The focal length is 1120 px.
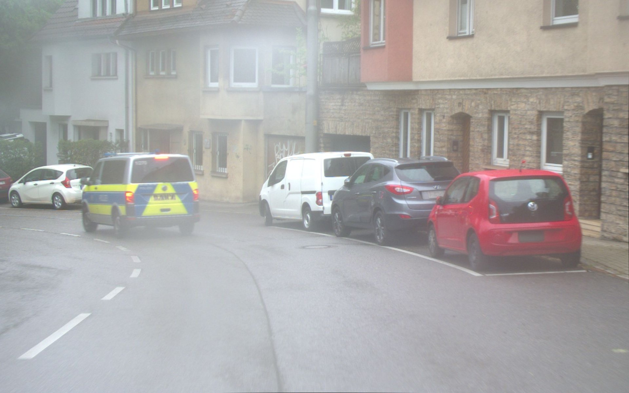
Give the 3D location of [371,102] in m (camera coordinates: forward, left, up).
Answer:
(31.84, -1.66, 2.55)

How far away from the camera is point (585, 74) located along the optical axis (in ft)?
69.7

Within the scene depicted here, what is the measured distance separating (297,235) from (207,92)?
15421mm

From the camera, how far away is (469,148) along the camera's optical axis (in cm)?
2691

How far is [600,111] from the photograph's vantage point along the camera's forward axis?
2114 cm

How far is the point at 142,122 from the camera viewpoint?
43232mm

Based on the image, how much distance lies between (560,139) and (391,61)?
7.30 metres

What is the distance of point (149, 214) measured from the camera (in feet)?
83.1

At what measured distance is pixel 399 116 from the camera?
3054cm

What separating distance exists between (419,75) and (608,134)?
8073 millimetres

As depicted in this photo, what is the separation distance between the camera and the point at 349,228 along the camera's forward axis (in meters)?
24.1

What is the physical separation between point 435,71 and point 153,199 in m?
7.70

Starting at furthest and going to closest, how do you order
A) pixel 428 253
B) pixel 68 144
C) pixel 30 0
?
pixel 30 0, pixel 68 144, pixel 428 253

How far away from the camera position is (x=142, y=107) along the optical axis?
43197 millimetres

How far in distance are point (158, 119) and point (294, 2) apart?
8214mm

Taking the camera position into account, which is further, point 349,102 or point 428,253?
point 349,102

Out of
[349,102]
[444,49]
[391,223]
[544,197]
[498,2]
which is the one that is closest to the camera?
[544,197]

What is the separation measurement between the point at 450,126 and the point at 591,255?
1035 cm

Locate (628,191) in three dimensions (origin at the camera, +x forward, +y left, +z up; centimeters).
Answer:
(1928, -542, 2)

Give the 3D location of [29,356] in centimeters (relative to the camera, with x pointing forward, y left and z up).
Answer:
(947, 238, -137)

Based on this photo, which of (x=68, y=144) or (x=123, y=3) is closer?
(x=123, y=3)

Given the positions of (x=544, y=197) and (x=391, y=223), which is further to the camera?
(x=391, y=223)

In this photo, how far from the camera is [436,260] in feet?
59.9
